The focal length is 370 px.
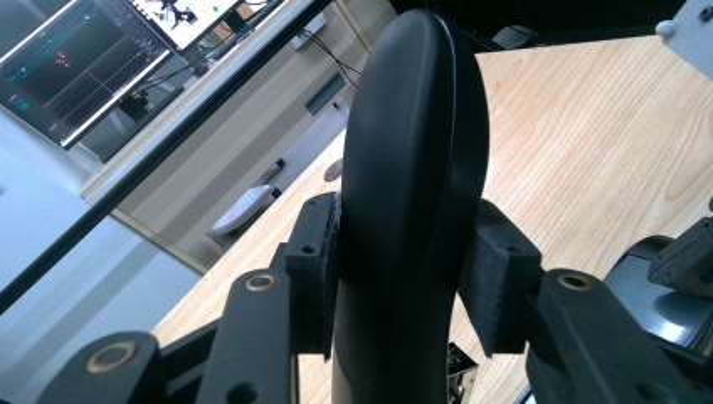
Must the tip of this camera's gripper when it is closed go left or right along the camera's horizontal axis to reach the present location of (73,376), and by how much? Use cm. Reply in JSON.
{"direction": "left", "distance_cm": 4.8}

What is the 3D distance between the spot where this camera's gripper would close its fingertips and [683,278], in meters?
0.164

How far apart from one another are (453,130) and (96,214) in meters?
1.195

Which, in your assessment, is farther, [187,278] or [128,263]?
[187,278]

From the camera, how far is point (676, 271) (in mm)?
176

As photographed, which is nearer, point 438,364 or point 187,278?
point 438,364

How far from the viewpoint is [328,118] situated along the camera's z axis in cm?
239.9

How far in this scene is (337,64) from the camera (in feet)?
5.173

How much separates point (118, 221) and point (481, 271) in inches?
59.93

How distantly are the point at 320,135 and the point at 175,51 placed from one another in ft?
3.010

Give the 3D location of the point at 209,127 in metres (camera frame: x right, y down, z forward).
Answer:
(-0.575, -0.289, 1.415)

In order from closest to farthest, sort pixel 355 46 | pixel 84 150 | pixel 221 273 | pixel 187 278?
pixel 221 273 → pixel 187 278 → pixel 355 46 → pixel 84 150

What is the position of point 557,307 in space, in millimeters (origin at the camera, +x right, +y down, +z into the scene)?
(34, 18, 63)

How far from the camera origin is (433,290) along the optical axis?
0.083 meters

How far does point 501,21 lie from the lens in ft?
4.633

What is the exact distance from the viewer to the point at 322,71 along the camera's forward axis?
1.556m

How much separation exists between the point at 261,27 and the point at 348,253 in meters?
1.522

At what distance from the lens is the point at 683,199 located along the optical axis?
0.752ft

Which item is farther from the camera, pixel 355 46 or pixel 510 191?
pixel 355 46

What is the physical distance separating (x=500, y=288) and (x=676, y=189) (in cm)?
24.3

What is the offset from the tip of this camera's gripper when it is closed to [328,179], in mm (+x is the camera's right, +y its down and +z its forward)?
(-51, -40, 421)

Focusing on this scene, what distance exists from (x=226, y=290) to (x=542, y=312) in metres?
0.493

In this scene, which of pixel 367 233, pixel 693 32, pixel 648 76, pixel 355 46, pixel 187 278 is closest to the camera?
pixel 367 233

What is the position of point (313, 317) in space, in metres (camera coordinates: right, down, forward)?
(-0.009, 0.024, 0.077)

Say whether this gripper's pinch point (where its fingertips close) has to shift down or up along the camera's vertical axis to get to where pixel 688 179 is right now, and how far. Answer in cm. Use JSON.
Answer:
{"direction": "up", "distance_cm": 2.2}

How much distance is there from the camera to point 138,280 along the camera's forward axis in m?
1.372

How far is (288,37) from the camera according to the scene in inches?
45.05
